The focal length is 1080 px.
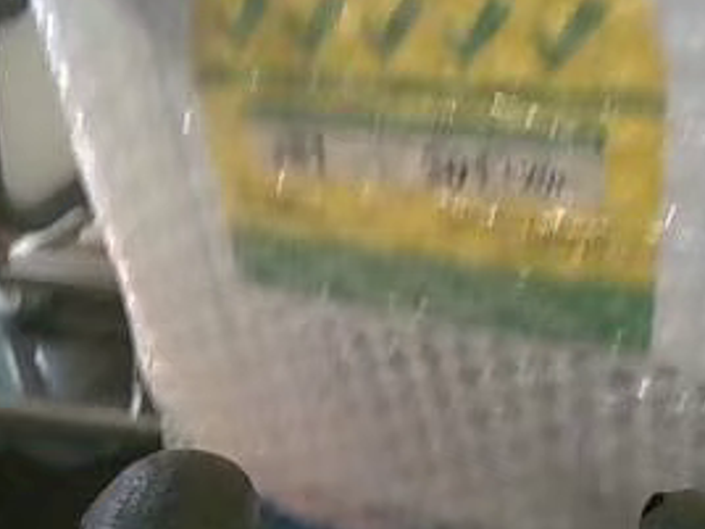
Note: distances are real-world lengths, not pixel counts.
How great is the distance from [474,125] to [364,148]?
20 mm

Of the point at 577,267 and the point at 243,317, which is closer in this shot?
the point at 577,267

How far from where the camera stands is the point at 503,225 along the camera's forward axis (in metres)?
0.171

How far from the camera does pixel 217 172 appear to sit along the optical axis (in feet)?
0.641

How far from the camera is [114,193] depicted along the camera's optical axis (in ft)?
0.696

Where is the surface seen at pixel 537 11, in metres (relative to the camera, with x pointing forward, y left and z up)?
(0.151, -0.025, 0.034)

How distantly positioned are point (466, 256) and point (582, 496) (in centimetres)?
5.7

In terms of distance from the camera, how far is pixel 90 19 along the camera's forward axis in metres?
0.190

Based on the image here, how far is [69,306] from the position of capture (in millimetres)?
472

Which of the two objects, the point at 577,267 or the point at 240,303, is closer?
the point at 577,267

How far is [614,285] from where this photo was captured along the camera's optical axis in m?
0.170

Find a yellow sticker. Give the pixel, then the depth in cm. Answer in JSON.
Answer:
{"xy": [427, 69], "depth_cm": 16.3}

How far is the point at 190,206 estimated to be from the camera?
0.668ft

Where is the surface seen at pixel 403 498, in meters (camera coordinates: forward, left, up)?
(0.228, -0.011, -0.050)

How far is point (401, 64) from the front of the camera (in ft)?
0.540

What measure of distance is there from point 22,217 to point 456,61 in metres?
0.250
